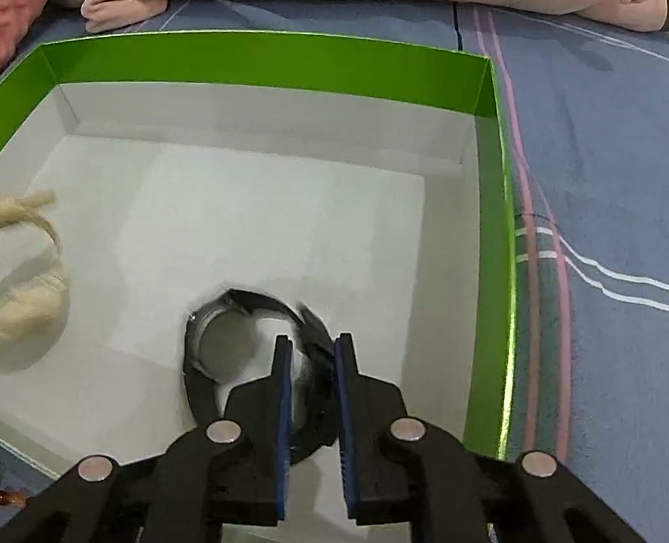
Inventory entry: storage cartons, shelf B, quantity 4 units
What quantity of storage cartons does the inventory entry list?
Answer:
The entry lists 4 units.
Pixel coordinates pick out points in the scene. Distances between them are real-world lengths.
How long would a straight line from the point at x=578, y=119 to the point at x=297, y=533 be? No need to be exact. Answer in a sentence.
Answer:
The actual distance between the point at x=578, y=119 and the point at x=297, y=533 is close to 0.31 m.
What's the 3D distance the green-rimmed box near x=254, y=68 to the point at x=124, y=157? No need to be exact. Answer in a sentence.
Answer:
From the green-rimmed box near x=254, y=68 to the point at x=124, y=157 it is 0.10 m.
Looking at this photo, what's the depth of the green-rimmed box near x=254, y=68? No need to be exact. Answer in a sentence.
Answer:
The camera is separated from the green-rimmed box near x=254, y=68 by 0.20 m.
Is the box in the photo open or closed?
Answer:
The box is open at the top.
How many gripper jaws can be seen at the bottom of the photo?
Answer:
There are two gripper jaws.
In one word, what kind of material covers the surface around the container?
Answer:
Fabric
